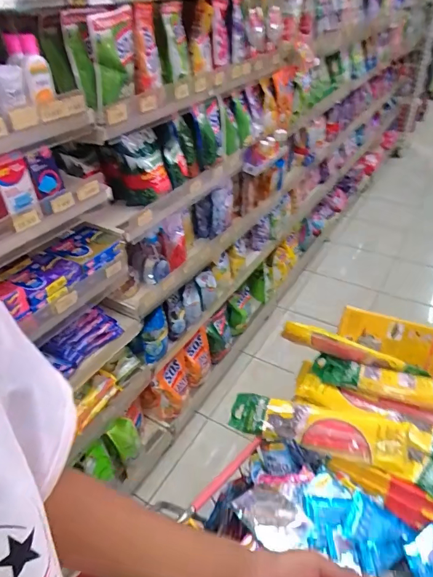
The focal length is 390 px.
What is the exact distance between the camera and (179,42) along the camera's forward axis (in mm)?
1011

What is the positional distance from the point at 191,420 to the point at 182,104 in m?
1.184

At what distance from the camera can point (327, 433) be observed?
638 millimetres

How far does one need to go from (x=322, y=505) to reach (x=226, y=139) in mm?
1044

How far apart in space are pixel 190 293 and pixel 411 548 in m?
0.959

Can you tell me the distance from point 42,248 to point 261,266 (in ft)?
3.456

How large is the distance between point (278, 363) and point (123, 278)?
1020 mm

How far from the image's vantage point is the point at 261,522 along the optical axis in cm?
55.7

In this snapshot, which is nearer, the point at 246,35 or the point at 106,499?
the point at 106,499

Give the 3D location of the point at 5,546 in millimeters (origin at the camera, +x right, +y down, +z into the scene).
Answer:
(-124, 152, 231)

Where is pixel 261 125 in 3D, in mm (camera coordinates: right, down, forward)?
(155, -567, 1366)

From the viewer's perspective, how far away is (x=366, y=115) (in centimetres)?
223.3

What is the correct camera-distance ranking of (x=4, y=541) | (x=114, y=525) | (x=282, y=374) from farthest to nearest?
(x=282, y=374) > (x=114, y=525) > (x=4, y=541)

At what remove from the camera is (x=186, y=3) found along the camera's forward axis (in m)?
1.028

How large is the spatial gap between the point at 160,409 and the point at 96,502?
107.8cm

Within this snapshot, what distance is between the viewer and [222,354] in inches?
63.80

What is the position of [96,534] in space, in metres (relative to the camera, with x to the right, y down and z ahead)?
(-0.114, 0.233, 0.372)

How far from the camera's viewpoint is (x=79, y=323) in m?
1.016

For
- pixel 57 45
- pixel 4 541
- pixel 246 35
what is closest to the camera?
pixel 4 541

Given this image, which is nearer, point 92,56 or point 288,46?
point 92,56

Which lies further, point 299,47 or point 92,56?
point 299,47

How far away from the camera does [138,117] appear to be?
927 mm

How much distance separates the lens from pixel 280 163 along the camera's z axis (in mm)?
1560
